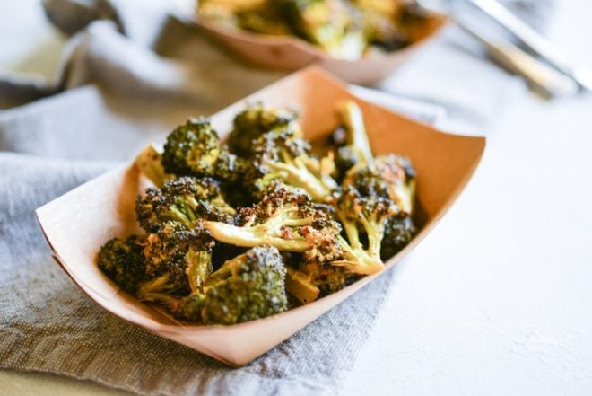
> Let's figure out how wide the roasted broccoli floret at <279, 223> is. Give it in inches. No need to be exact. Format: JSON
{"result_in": 1}
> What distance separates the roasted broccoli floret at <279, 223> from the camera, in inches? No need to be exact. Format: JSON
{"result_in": 13}
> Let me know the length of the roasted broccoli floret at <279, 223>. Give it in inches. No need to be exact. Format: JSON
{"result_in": 2}
